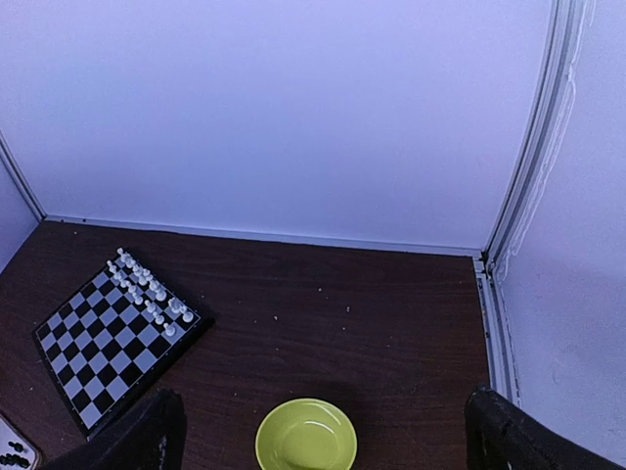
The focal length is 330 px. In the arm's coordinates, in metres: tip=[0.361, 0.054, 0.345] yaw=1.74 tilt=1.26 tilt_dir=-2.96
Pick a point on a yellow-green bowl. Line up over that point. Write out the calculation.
Yellow-green bowl: pixel (305, 435)
Spot straight below the gripper: below the image
Offset right in the image ≈ -0.035 m
Offset up in the image ≈ 0.070 m
Image right, in the arm's axes = (cos(yaw), sin(yaw)) = (cos(1.74), sin(1.74)) = (-0.168, 0.986)
Image up, in the arm's axes = (-sin(yaw), cos(yaw)) = (-0.986, -0.168)
Move = offset right · image right + offset up · image up = -0.035 · (-0.168, 0.986) + 0.070 · (-0.986, -0.168) = (-0.063, -0.046) m
New position = tip + move = (0.361, 0.054) + (-0.063, -0.046) = (0.298, 0.008) m
Distance to move = √((-0.063)² + (-0.046)²) = 0.078 m
Lined up to begin with (within 0.02 m)? 0.078 ≥ 0.02, so no
